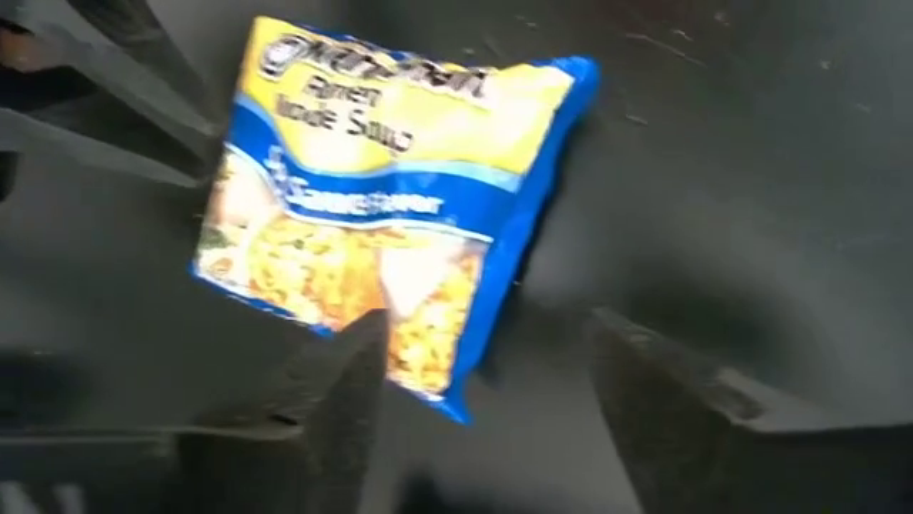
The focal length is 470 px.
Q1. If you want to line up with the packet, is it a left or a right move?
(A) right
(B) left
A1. B

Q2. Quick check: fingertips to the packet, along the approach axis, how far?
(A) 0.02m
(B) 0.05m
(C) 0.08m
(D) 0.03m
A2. B

